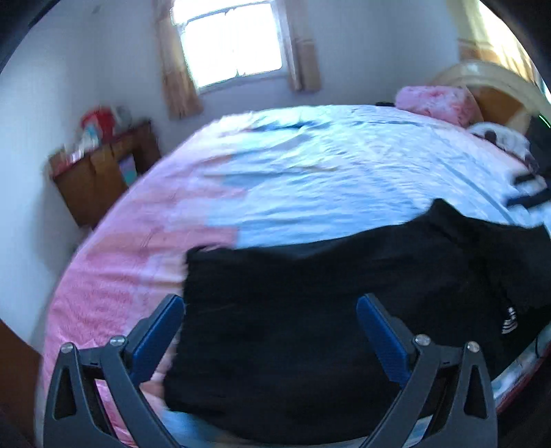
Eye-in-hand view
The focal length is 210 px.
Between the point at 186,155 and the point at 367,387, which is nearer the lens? The point at 367,387.
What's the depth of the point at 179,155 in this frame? 539mm.
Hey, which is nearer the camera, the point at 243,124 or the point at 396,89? The point at 243,124.
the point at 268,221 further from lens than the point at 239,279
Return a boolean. True
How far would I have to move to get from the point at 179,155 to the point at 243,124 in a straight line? 463mm.
